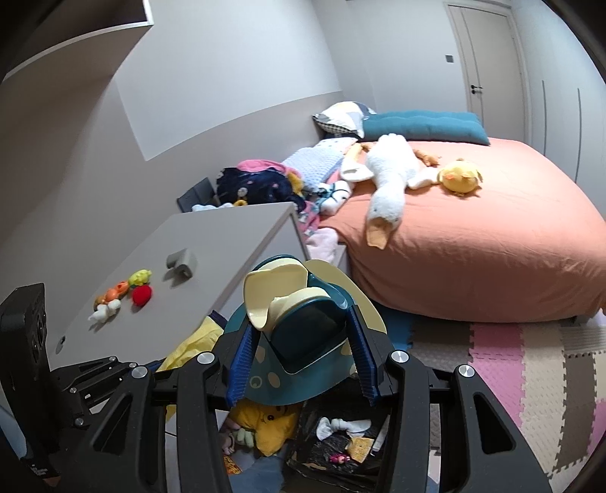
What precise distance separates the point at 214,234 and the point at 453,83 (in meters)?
3.02

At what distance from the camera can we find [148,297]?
35.9 cm

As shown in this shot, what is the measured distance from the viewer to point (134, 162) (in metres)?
0.56

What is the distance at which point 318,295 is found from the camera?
101mm

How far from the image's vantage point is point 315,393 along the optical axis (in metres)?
0.10

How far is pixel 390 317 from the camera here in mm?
1019

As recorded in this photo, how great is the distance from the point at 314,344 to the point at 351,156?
1475mm

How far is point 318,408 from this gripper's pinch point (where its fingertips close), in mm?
758

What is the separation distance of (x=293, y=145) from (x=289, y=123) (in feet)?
0.50

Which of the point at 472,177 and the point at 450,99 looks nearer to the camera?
the point at 472,177

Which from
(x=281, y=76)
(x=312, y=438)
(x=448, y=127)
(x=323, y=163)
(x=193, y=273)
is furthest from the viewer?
(x=448, y=127)

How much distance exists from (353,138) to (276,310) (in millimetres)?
1788

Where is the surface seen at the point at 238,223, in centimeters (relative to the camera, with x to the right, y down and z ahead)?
(-14.2, -7.0, 49.2)

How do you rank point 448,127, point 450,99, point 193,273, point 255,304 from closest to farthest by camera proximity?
point 255,304 → point 193,273 → point 448,127 → point 450,99

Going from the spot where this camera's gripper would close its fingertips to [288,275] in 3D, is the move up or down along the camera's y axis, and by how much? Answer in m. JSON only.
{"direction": "up", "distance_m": 0.027}

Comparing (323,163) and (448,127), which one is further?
(448,127)

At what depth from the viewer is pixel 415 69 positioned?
181.3 cm

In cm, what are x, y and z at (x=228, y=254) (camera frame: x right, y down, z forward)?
(-13.5, -0.2, 40.6)

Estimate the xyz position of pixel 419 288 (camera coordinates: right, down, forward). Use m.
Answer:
(0.450, 0.126, 0.823)

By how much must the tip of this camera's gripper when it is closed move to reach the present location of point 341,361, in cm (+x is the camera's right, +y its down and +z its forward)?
(1.9, 1.9, -1.7)

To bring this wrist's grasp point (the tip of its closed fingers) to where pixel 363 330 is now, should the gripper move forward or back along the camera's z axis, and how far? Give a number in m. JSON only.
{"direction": "back", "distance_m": 0.035}

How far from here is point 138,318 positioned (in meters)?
0.33

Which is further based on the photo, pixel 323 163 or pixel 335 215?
pixel 323 163

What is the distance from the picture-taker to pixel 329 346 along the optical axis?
11.6 centimetres

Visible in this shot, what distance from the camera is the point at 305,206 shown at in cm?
84.8

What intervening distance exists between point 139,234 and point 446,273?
1.06 metres

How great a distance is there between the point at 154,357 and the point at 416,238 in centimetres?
81.0
